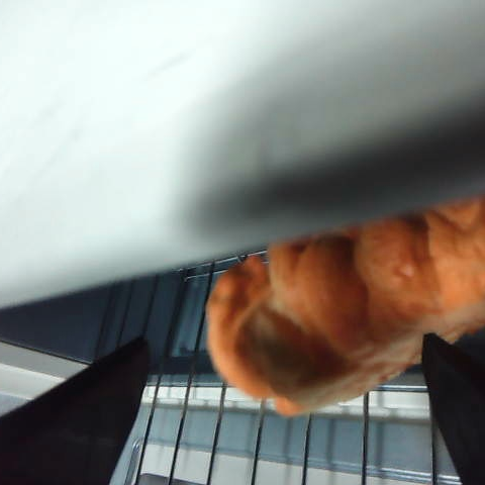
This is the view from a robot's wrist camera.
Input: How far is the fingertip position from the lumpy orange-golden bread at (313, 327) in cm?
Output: 1 centimeter.
